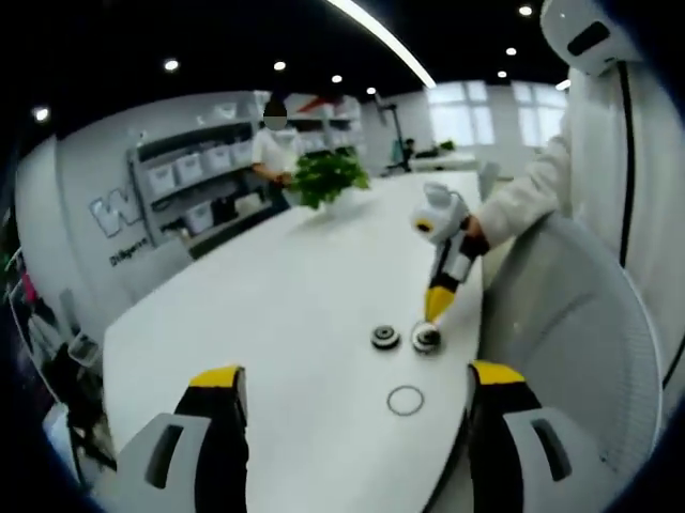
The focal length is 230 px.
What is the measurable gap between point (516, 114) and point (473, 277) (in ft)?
17.295

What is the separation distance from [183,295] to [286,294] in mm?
454

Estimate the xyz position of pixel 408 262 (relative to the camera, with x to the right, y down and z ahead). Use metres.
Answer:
(0.138, 0.001, 0.534)

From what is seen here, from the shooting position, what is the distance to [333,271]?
57.0 cm

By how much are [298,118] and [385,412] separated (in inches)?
134.17

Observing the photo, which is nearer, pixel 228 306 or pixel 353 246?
pixel 228 306

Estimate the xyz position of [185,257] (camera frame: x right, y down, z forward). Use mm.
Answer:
(-910, -28, 1018)

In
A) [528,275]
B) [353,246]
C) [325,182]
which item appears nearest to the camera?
[528,275]

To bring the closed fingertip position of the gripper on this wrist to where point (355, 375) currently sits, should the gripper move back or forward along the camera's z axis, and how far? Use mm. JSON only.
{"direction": "forward", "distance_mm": 173}

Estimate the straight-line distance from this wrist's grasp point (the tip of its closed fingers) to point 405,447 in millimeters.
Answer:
167

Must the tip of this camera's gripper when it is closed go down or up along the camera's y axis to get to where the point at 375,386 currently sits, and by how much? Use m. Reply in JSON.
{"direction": "down", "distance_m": 0.105}

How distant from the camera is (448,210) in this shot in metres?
0.291

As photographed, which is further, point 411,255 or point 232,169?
point 232,169

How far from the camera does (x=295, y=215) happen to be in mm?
1256

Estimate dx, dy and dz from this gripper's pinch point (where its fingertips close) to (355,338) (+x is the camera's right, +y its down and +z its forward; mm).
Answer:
(5, 65, 240)

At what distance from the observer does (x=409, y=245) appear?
2.014 feet

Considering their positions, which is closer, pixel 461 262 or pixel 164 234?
pixel 461 262

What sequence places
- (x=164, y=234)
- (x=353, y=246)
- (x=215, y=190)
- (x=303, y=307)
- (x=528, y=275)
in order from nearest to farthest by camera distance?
1. (x=528, y=275)
2. (x=303, y=307)
3. (x=353, y=246)
4. (x=164, y=234)
5. (x=215, y=190)

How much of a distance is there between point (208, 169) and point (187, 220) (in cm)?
58.1

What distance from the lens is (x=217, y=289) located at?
627mm

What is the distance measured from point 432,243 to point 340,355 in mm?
228

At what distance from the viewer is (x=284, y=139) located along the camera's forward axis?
1683 mm

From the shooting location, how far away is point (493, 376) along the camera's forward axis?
0.267ft

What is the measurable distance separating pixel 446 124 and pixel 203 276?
526.4 cm

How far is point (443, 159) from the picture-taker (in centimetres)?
296.1

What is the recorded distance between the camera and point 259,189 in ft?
9.498

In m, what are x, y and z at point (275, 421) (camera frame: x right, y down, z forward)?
(-0.099, 0.210, 0.234)
